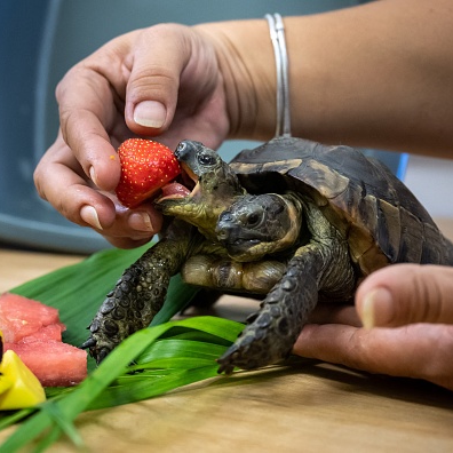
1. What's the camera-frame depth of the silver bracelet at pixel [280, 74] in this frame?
Maybe 712 millimeters.
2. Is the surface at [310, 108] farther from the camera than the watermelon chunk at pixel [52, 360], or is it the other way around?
Probably the surface at [310, 108].
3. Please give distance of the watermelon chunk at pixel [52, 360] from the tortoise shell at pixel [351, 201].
146 millimeters
